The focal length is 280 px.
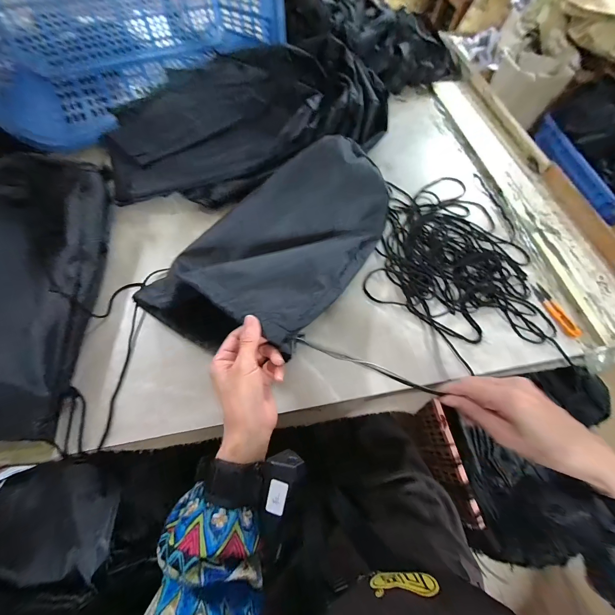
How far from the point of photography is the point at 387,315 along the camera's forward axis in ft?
1.47

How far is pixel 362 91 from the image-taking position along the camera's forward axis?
1.818ft

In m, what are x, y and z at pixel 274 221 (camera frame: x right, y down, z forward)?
(-0.055, -0.146, 0.472)

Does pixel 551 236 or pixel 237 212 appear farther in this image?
pixel 551 236

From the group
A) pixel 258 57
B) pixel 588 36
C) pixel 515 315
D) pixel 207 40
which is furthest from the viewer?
pixel 588 36

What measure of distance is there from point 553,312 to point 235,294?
0.51 m

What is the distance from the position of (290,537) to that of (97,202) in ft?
1.92

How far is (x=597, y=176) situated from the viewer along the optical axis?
3.564 feet

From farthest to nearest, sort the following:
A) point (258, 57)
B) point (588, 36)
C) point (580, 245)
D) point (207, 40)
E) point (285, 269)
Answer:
1. point (588, 36)
2. point (207, 40)
3. point (258, 57)
4. point (580, 245)
5. point (285, 269)

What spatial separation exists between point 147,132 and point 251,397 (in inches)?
22.39

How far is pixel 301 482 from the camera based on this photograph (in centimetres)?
43.4

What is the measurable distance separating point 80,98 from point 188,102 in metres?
0.30

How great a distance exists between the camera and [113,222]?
0.48 m

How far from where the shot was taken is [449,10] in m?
1.81

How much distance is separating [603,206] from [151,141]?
1587mm

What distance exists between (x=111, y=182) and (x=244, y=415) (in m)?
0.49

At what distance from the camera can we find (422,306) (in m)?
0.45

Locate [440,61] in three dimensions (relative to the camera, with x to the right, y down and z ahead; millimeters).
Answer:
(354, -654, 738)

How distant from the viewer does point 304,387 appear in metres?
0.40

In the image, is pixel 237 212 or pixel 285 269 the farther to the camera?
pixel 237 212

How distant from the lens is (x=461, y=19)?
5.324 feet

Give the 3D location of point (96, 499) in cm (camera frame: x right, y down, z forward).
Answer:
(-43.8, 39.7, 57.4)

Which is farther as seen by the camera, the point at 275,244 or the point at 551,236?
the point at 551,236
